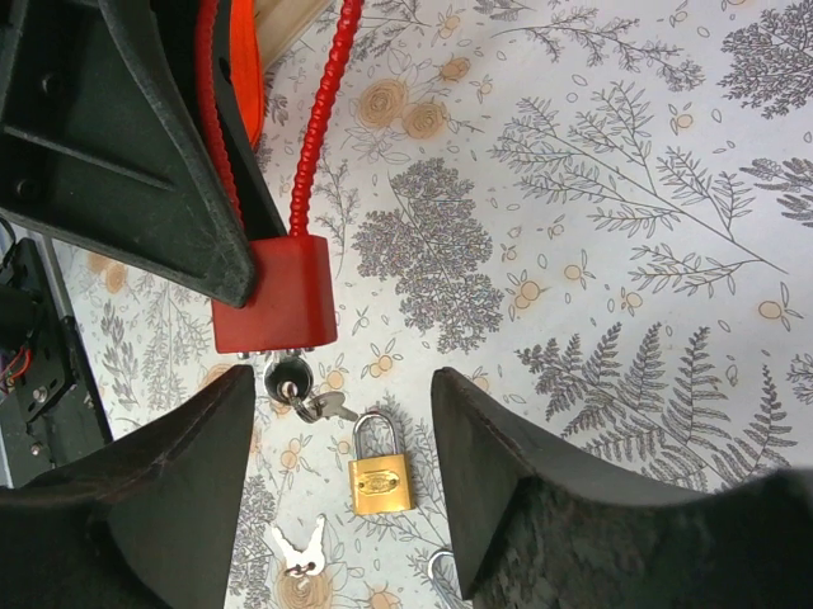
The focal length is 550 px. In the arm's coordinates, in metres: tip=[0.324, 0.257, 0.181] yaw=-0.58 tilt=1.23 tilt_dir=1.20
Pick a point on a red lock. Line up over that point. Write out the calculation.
Red lock: at (286, 320)
Spot straight below the gripper: (509, 428)
Offset right in the picture ≈ -0.011 m
Offset up in the picture ≈ 0.015 m
Picture right, in the arm's axes = (cos(yaw), sin(yaw)) = (cos(-0.58), sin(-0.58)) = (0.836, -0.548)
Picture up, in the arm's axes = (-sin(yaw), cos(yaw)) = (0.548, 0.836)
Move = offset right × picture right + offset up × picture up = -0.011 × (0.836, -0.548) + 0.015 × (0.548, 0.836) = (-0.001, 0.019) m
Target = tip + move = (0.324, 0.257) + (-0.001, 0.019) = (0.323, 0.276) m
Distance to move = √((-0.001)² + 0.019²) = 0.019 m
Lined up already (within 0.02 m)? 0.019 < 0.02, so yes
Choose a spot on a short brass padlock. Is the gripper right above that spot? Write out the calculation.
Short brass padlock: at (379, 472)
Spot straight below the gripper: (509, 428)
Offset right in the picture ≈ -0.073 m
Offset up in the picture ≈ -0.022 m
Picture right, in the arm's axes = (cos(yaw), sin(yaw)) = (cos(-0.58), sin(-0.58)) = (0.836, -0.548)
Picture up, in the arm's axes = (-sin(yaw), cos(yaw)) = (0.548, 0.836)
Move = offset right × picture right + offset up × picture up = -0.073 × (0.836, -0.548) + (-0.022) × (0.548, 0.836) = (-0.073, 0.022) m
Target = tip + move = (0.324, 0.257) + (-0.073, 0.022) = (0.251, 0.279) m
Distance to move = √((-0.073)² + 0.022²) = 0.076 m
Lined up (within 0.02 m)? 0.076 ≥ 0.02, so no
